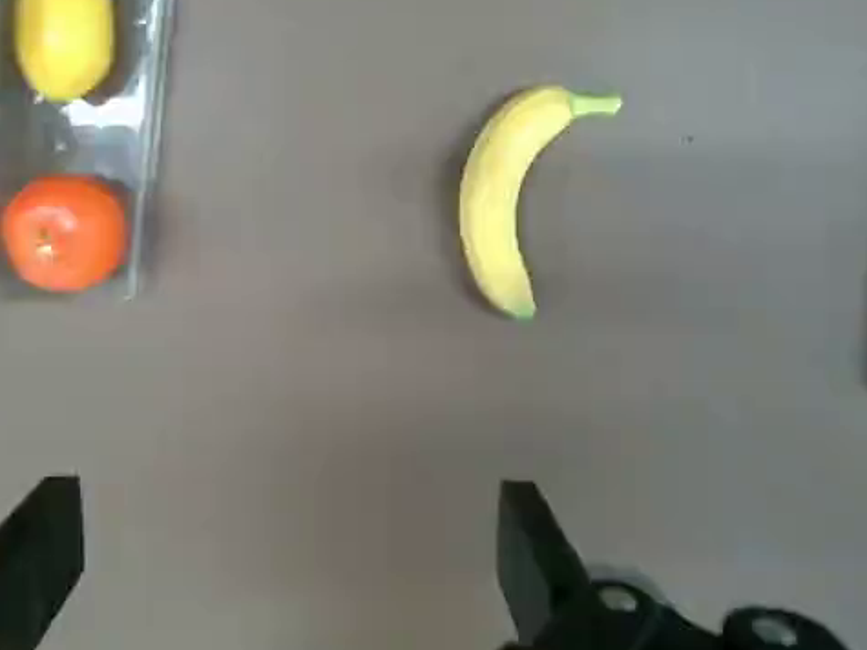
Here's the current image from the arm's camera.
To reach the banana, does the big yellow-green fruit seen at (62, 2) need to go left or right, judging by the image?
Right
In this image, which way should the gripper move vertically to get farther from the big yellow-green fruit seen at (62, 2)? Answer up or down.
Down
Would a 0.4 m advance along the gripper axis move the fingertips beyond the level of the big yellow-green fruit seen at (62, 2)?
Yes
